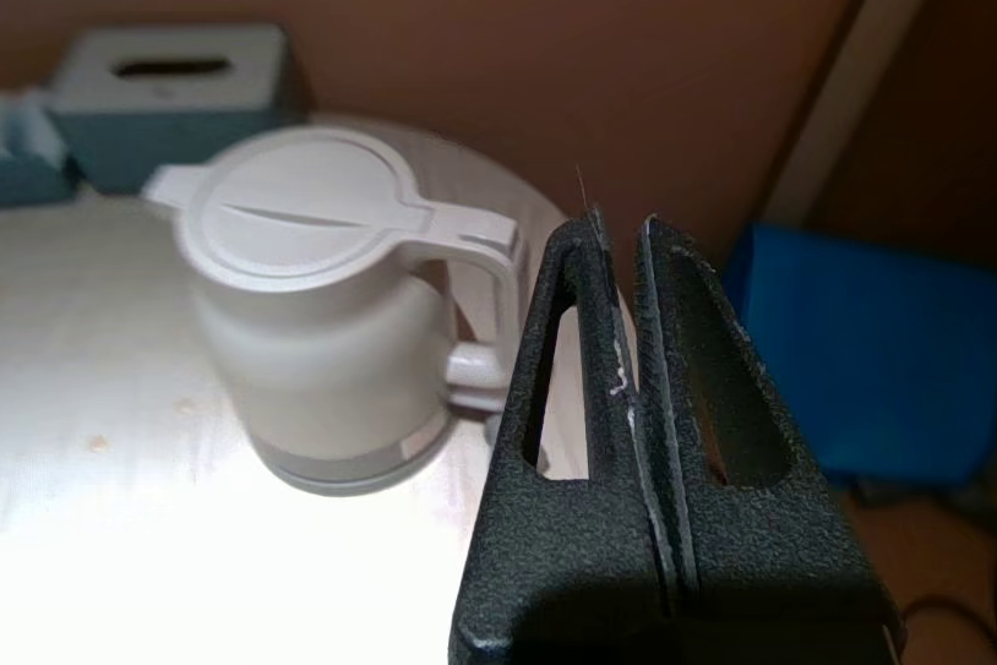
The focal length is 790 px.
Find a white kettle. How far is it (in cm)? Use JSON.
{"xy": [311, 228], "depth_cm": 38.5}
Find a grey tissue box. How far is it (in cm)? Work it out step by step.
Pixel: (169, 91)
Opposite edges: (61, 135), (284, 33)
Apparent size = sqrt((284 - 61)**2 + (135 - 33)**2) = 245 px
Physical size ~ 19.0 cm
Distance = focal length * physical size / apparent size = 790 * 19.0 / 245 = 61.3 cm
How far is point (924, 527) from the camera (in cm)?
80.3
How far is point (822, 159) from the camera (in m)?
0.85
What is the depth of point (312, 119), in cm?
73.1
